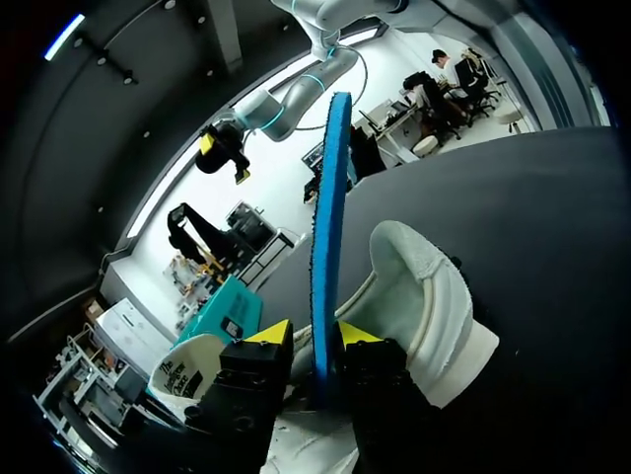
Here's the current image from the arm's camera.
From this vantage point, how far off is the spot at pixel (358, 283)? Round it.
approx. 32 cm
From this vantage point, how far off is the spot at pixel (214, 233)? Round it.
approx. 222 cm
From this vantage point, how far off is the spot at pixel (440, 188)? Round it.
approx. 32 cm
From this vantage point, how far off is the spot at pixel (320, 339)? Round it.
approx. 9 cm
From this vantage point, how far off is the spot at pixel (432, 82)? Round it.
approx. 207 cm
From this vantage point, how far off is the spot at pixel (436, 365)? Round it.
approx. 8 cm
